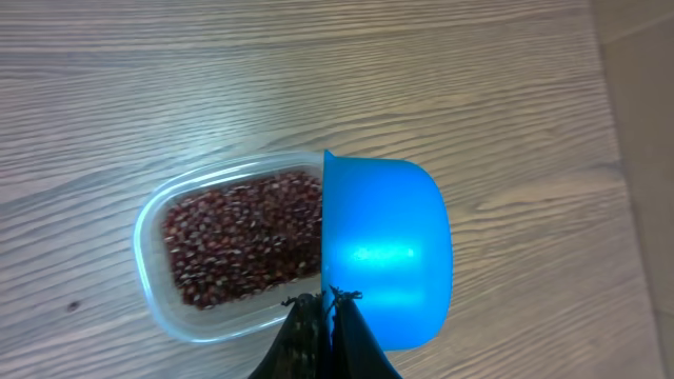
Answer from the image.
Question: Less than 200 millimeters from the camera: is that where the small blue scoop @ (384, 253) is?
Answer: yes

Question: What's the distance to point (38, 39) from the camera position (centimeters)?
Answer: about 26 centimeters

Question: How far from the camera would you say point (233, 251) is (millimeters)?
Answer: about 277 millimeters

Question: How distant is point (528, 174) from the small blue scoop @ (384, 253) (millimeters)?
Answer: about 381 millimeters

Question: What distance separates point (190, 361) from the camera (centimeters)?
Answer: about 29 centimeters

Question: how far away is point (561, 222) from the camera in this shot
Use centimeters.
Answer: about 43 centimeters

